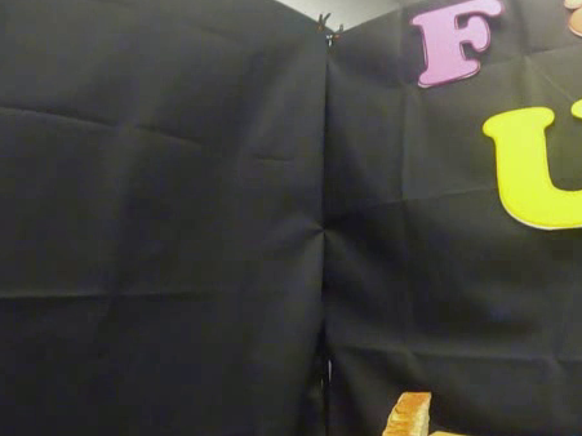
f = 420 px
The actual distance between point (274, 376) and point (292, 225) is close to 0.425m.
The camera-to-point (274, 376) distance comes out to 0.928m.
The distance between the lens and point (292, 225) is 1.072m.
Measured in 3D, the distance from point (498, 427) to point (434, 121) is 0.800m.
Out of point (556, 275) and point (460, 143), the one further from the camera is point (460, 143).
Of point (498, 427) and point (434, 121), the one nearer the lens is point (498, 427).
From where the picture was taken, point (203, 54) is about 1.007m away.
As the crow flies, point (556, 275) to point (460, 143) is 0.402m.
